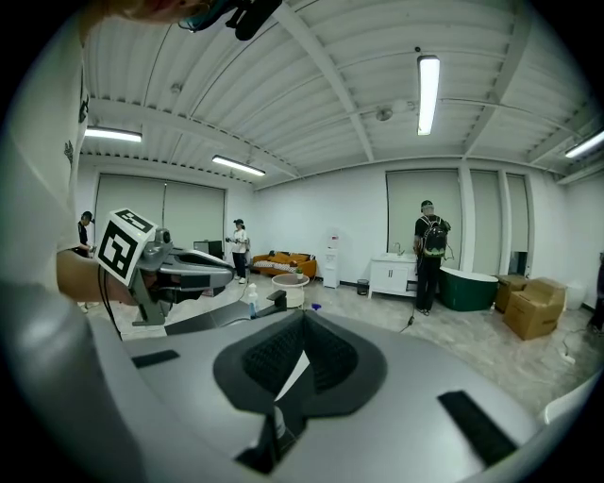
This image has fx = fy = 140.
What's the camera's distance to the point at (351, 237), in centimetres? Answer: Roughly 321.4 centimetres from the viewpoint.
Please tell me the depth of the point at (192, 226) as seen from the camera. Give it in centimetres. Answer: Somewhere near 355.0 centimetres.
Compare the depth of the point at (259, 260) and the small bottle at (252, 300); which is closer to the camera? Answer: That would be the small bottle at (252, 300).
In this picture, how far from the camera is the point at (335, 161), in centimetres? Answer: About 310.9 centimetres.
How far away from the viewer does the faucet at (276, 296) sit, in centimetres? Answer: Approximately 59.6 centimetres.
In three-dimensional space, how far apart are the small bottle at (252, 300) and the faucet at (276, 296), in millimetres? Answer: Approximately 206 millimetres.
